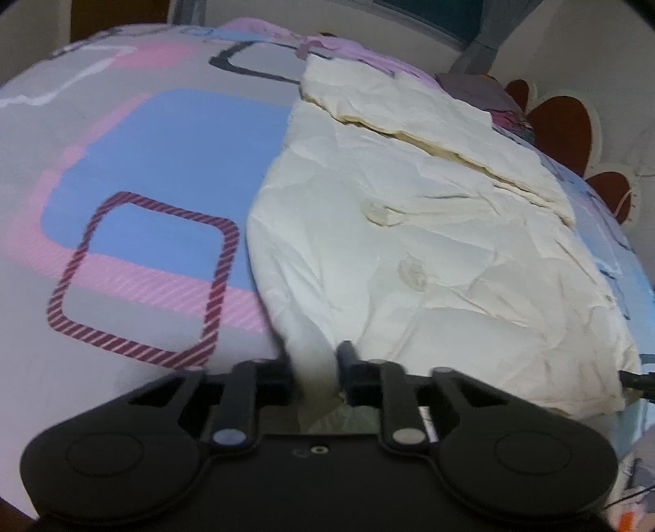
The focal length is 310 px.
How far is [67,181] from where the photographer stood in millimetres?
164

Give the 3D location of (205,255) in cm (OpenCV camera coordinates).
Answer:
(-6.8, -1.3, 17.2)

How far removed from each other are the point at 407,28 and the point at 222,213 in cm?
205.7

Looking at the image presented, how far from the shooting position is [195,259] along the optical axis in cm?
16.9

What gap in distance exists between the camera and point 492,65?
58.10 inches

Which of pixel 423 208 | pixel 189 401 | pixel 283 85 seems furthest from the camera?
pixel 283 85

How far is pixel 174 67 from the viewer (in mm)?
322

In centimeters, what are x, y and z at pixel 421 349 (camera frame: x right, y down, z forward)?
(5.4, 3.8, 15.1)

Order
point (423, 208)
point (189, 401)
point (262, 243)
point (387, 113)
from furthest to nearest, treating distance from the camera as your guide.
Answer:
point (387, 113), point (423, 208), point (262, 243), point (189, 401)

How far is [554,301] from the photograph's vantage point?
0.20 m

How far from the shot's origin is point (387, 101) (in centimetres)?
34.7

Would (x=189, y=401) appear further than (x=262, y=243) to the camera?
No

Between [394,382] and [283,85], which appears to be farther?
[283,85]

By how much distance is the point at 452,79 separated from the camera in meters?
1.44

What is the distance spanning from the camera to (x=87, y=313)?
12.8cm

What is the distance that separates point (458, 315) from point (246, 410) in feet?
0.48

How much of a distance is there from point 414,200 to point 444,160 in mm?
116

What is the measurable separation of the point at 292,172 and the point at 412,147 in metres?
0.18

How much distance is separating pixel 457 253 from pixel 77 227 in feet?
0.88

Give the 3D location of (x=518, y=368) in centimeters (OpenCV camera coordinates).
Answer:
(12.7, 5.9, 15.8)

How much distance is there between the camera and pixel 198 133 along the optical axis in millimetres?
239

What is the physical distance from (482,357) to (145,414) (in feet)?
0.56

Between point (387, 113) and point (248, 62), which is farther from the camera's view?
point (248, 62)
